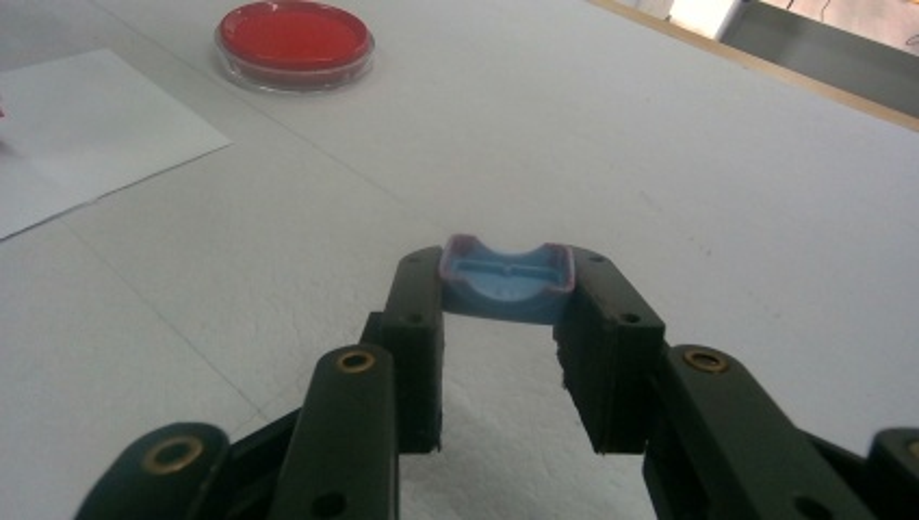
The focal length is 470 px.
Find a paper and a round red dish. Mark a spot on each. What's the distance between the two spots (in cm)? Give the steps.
Paper: at (96, 131), depth ≈ 19.1 cm
Round red dish: at (295, 46), depth ≈ 23.9 cm
Gap in the image plane ≈ 8.6 cm
Depth gap = 23.9 - 19.1 = 4.8 cm
Distance = √(gap in the image plane² + depth gap²) = √(8.6² + 4.8²) = 9.8 cm
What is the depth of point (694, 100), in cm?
29.3
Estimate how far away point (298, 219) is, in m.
0.175
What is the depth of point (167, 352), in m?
0.134
